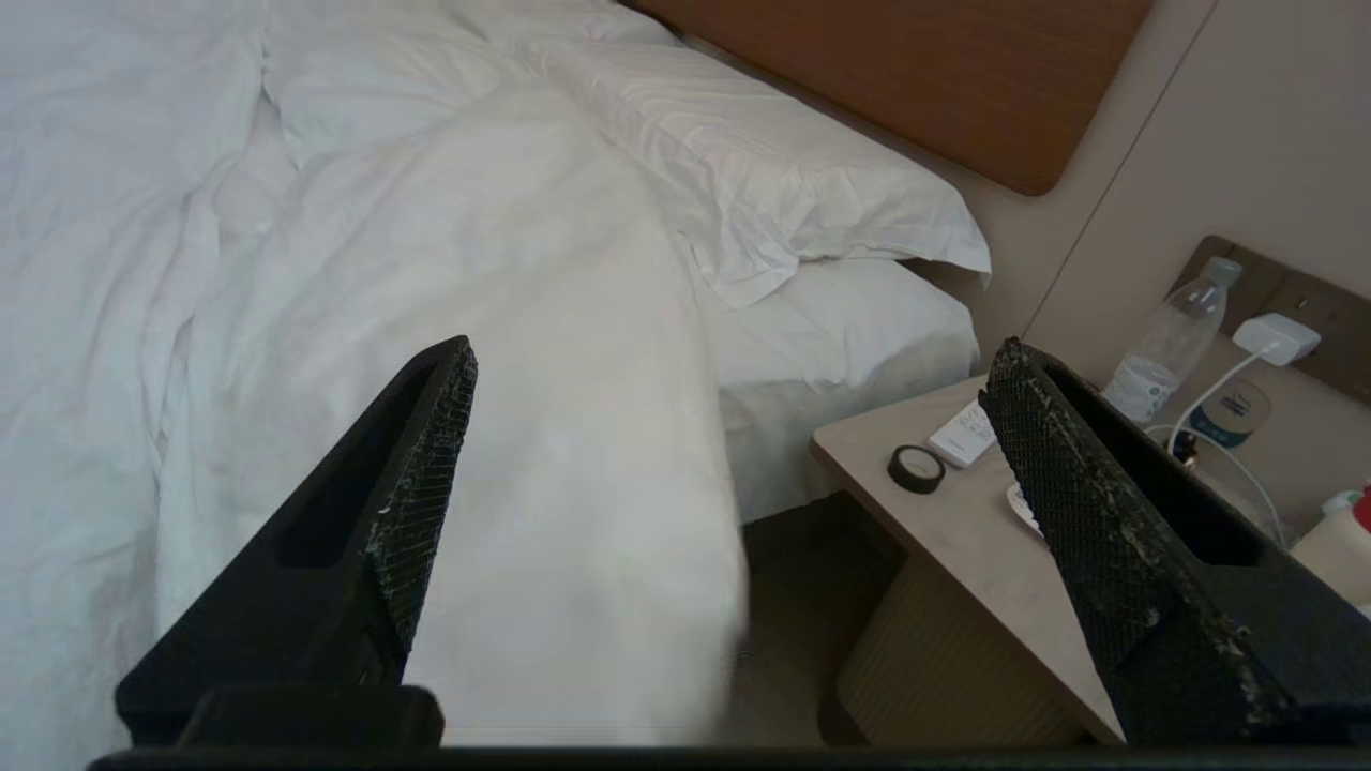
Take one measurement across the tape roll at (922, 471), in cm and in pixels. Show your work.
True size ≈ 5.9 cm
Edges: (891, 456), (941, 481)
Size in pixels = √((941 − 891)² + (481 − 456)²) = 56 px
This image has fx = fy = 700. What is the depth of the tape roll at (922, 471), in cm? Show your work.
Depth = focal length × true size ÷ size in pixels = 700 × 5.9 ÷ 56 = 73.8 cm
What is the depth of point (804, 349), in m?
0.818
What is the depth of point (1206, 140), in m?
0.840
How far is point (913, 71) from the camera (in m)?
1.066
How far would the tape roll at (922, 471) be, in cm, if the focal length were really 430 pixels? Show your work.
Depth = focal length × true size ÷ size in pixels = 430 × 5.9 ÷ 56 = 45.3 cm
